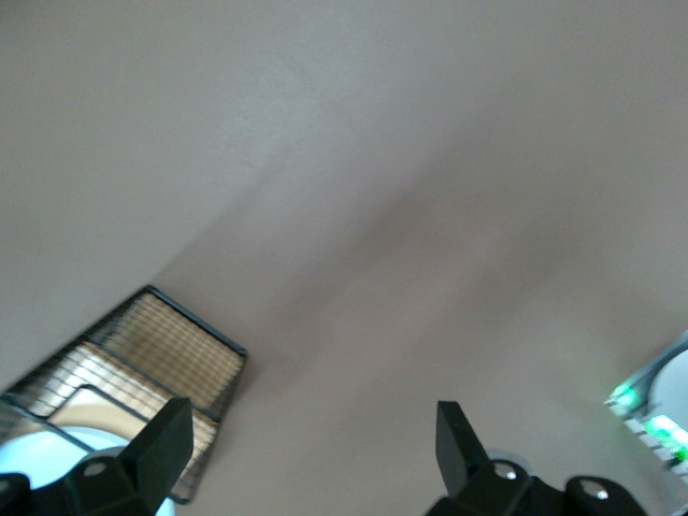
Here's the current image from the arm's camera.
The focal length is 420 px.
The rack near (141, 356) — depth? 43.9 cm.
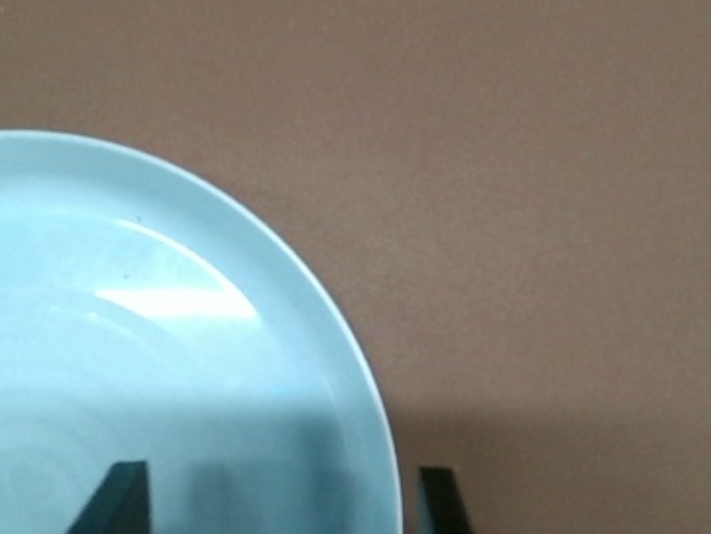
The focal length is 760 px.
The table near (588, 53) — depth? 20.9 cm.
